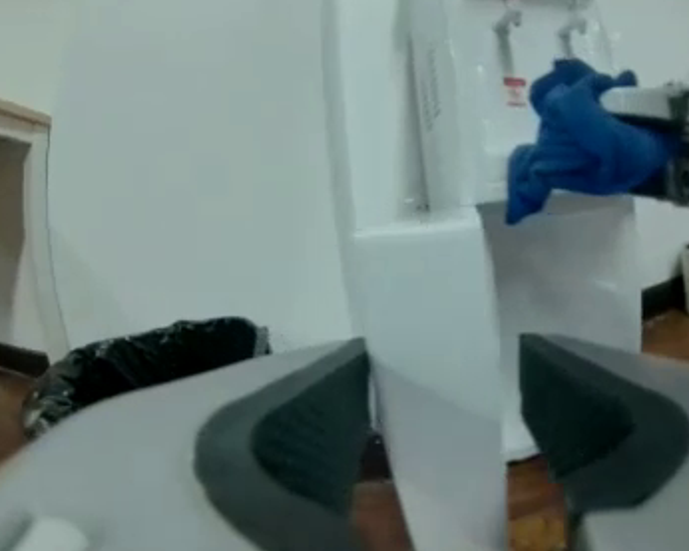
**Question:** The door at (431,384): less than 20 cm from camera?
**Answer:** yep

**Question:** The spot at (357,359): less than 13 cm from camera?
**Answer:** yep

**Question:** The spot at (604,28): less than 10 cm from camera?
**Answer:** nope

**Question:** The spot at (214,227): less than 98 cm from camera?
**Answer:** yep

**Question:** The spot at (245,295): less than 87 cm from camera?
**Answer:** yep

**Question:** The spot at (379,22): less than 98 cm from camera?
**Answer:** yep

